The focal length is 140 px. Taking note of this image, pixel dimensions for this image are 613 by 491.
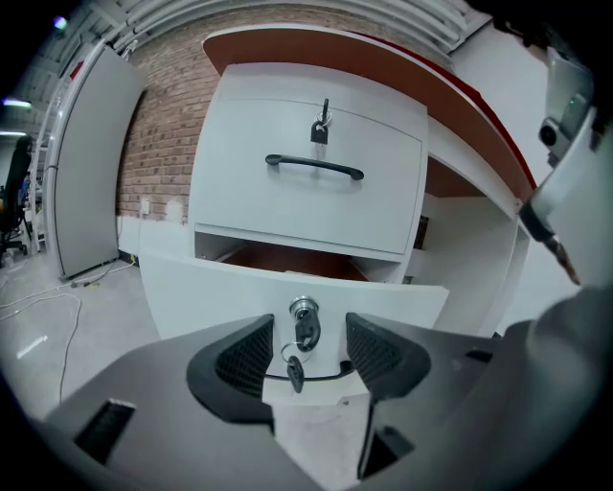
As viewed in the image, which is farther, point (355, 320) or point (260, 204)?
point (260, 204)

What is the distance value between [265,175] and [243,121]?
8.2 centimetres

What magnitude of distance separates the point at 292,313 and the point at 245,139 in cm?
19.4

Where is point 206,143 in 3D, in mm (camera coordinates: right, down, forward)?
(-131, -130, 143)

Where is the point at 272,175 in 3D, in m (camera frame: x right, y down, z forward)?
(-0.041, -0.079, 0.159)

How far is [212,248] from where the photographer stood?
0.689 feet

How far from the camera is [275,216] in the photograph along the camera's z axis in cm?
16.9

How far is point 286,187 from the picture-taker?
6.42 inches

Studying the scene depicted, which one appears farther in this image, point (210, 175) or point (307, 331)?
point (210, 175)

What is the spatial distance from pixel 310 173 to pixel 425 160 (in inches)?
7.03

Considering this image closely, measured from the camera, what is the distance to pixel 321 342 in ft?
0.334

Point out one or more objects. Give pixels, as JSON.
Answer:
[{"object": "hanging key", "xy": [294, 368]}]

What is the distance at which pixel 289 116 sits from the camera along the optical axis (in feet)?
0.472

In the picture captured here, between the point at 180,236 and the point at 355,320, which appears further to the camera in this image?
the point at 180,236

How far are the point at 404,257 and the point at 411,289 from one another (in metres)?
0.107

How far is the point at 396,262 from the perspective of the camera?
19.7 cm

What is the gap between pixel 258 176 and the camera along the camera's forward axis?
0.518 ft

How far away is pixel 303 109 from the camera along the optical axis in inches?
5.62
